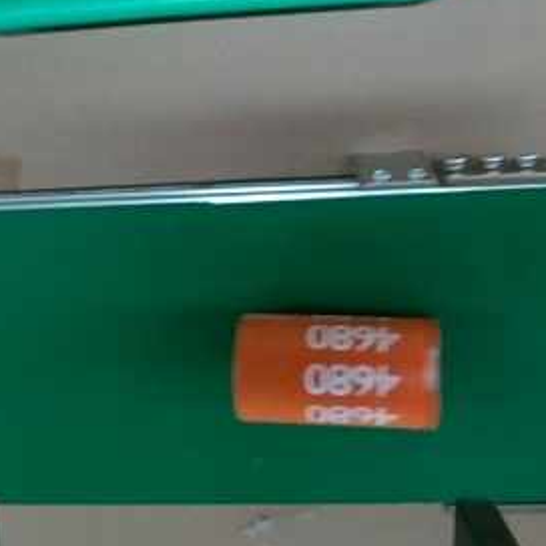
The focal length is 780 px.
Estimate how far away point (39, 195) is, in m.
0.338
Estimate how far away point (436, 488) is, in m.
0.358
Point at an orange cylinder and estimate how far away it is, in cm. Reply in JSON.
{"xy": [330, 372], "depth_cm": 30.3}
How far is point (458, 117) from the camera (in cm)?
37.5
